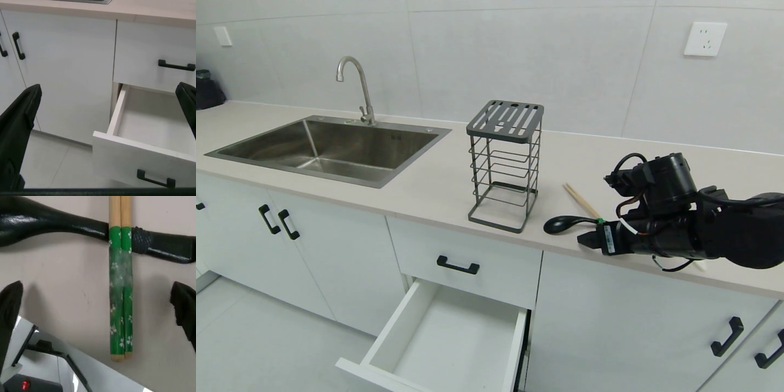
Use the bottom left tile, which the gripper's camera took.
* **camera depth of the chopsticks located at x=120, y=292:** 11.6 centimetres
* **estimated depth of the spoon located at x=13, y=223:** 11.7 centimetres
* **Distance (the chopsticks located at x=120, y=292, the spoon located at x=13, y=223):** 7.8 centimetres
* **point x=187, y=312 observed depth:** 10.9 centimetres
* **sensor-to-point x=126, y=242 distance:** 12.3 centimetres
